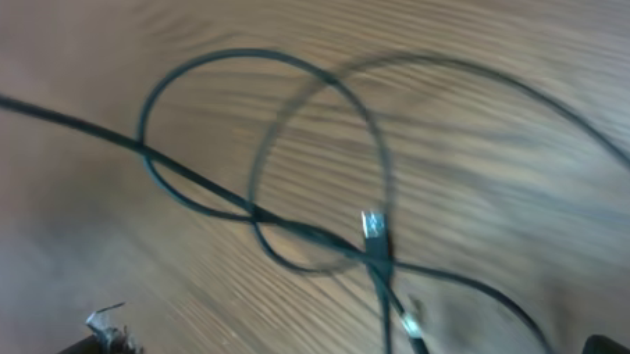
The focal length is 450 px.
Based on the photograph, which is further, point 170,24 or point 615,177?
point 170,24

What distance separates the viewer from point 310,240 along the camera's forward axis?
0.974ft

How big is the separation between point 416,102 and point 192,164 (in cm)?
19.9

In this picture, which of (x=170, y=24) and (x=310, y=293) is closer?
(x=310, y=293)

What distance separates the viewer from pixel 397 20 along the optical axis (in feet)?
0.888

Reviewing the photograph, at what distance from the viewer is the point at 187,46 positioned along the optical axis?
1.284 feet

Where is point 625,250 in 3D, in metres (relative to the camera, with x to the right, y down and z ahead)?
(0.140, 0.033, 0.188)

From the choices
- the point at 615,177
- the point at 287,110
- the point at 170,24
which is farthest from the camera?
the point at 170,24

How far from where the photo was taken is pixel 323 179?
29.4cm

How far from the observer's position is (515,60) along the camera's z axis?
225 mm

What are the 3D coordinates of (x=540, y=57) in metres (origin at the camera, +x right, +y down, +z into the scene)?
(0.114, -0.060, 0.218)

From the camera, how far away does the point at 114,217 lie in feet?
1.437

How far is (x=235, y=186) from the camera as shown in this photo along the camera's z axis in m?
0.344

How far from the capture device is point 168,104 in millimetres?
400

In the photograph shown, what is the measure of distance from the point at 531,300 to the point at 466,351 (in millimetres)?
45

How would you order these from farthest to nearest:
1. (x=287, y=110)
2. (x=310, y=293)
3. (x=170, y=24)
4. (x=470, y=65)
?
(x=170, y=24) → (x=287, y=110) → (x=310, y=293) → (x=470, y=65)

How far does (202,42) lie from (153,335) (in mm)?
247

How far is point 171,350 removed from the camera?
1.230ft

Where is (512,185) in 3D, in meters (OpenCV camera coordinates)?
(0.101, 0.004, 0.221)

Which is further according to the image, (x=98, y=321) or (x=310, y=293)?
(x=98, y=321)

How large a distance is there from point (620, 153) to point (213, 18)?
307 mm

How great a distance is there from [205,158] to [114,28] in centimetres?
19.4

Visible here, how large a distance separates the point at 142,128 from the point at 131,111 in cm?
2.5
